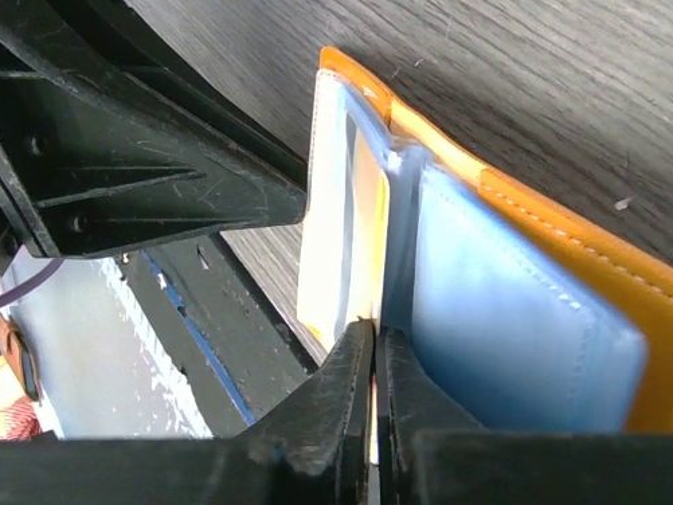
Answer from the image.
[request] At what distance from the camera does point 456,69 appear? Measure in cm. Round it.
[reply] 15 centimetres
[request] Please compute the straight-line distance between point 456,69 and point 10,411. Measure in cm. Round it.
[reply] 166 centimetres
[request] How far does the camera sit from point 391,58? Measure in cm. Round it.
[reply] 17 centimetres
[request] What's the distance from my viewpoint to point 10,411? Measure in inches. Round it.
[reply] 59 inches
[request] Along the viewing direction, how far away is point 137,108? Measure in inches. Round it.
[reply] 7 inches
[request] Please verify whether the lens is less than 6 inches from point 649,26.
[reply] Yes
